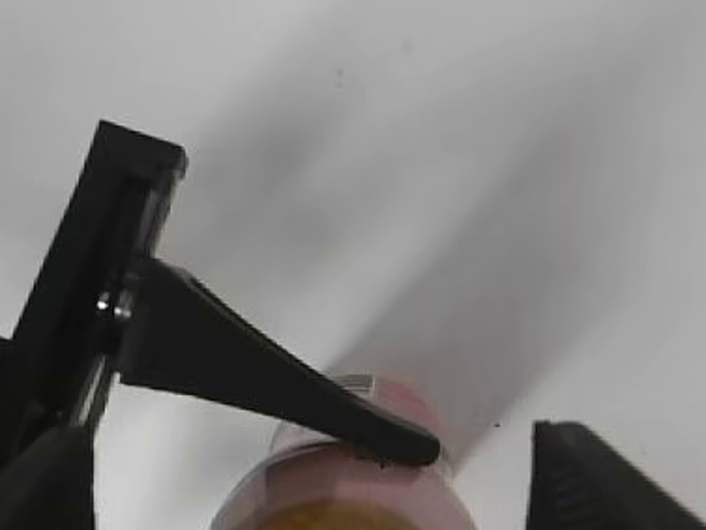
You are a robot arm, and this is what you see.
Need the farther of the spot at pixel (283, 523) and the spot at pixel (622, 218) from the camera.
spot at pixel (622, 218)

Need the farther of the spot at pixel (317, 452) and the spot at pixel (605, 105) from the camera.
spot at pixel (605, 105)

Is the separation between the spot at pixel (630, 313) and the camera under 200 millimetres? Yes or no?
No

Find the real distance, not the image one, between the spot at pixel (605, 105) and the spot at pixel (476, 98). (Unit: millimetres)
49

